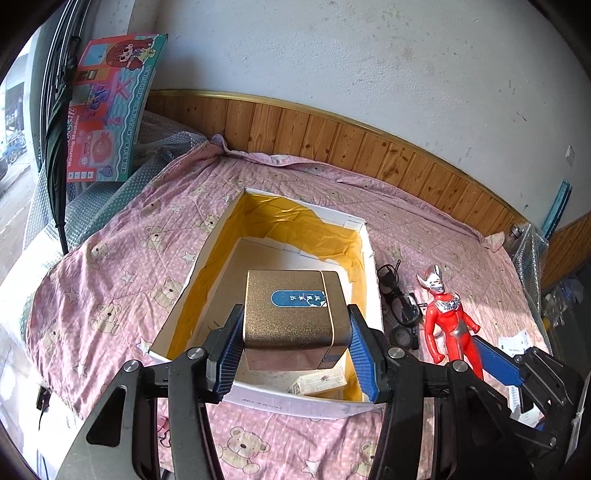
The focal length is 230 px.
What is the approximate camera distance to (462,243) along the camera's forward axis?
69.9cm

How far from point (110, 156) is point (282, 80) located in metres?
0.557

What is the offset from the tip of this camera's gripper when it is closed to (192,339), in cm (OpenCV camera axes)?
(-14.1, 9.0, 14.2)

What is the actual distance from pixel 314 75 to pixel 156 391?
758mm

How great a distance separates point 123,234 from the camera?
0.352m

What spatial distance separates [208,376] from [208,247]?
23.3 cm

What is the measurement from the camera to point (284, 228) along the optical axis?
1.381ft

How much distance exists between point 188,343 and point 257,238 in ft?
0.809

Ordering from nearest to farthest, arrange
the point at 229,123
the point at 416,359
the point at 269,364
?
the point at 416,359 < the point at 269,364 < the point at 229,123

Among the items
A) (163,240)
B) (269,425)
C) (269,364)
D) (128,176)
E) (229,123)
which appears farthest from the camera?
(229,123)

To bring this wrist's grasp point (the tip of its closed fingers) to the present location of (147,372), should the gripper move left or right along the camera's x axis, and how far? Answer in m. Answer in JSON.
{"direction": "left", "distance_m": 0.057}

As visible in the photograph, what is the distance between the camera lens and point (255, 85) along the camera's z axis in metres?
0.572

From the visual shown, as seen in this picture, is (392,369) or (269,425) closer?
(392,369)

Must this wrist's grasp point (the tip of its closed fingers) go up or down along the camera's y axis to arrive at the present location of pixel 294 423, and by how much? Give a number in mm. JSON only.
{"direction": "down", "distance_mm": 190}

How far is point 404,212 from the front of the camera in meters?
0.729

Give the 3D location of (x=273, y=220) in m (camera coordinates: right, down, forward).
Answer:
(-0.040, -0.053, 0.413)

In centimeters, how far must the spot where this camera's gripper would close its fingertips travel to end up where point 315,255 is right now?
32.9

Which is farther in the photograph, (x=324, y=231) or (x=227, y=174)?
(x=227, y=174)

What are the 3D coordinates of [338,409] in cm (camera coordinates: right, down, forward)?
(4.3, 15.7, 17.9)

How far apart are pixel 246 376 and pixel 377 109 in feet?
2.493

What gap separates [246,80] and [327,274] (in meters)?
0.726

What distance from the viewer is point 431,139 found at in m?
0.601

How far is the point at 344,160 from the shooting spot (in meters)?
0.708

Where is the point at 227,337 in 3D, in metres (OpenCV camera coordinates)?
(-0.029, 0.037, 0.088)

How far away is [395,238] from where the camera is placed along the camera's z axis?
58.4 centimetres

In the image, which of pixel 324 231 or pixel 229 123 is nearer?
pixel 324 231

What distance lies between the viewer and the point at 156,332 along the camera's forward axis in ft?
0.897
